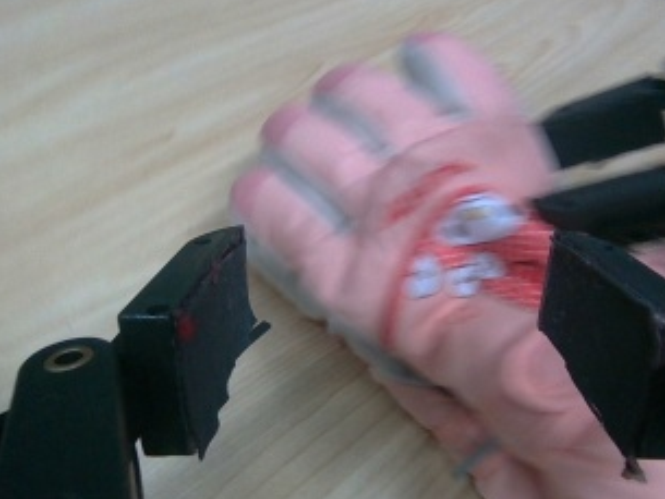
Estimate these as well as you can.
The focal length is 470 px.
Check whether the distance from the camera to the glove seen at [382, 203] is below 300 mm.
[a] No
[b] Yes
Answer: b
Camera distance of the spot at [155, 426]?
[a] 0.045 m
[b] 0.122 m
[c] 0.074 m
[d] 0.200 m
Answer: c
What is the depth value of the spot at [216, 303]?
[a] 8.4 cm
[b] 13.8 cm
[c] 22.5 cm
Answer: a
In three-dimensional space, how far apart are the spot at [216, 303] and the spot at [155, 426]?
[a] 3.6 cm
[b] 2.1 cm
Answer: b
